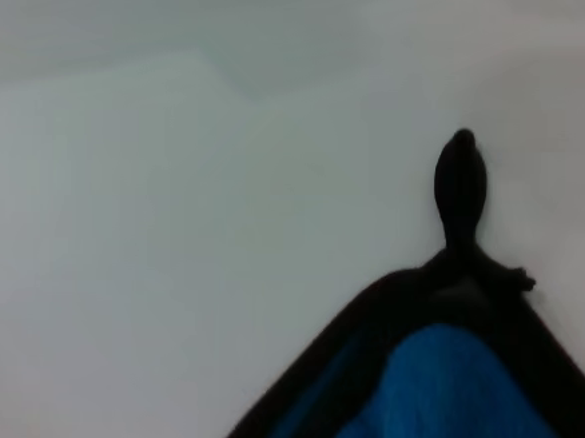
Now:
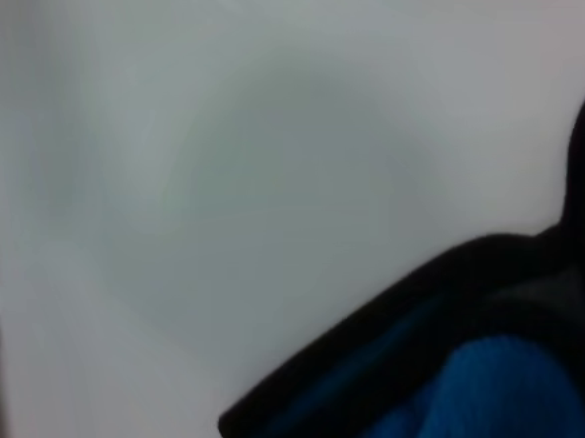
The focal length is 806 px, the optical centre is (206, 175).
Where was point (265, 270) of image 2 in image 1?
out of view
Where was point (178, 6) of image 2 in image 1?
out of view
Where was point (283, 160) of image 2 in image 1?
out of view
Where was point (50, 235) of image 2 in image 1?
out of view
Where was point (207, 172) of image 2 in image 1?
out of view
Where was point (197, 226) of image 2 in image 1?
out of view
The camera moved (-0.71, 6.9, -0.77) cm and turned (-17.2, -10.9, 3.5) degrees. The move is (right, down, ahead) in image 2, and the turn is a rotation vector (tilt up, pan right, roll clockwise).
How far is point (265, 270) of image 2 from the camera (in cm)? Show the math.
Same point in image 1: out of view, so can't triangulate
Estimated depth ~ 23.6 cm
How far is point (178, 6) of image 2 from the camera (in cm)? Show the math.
Same point in image 1: out of view, so can't triangulate
Estimated depth ~ 26.8 cm
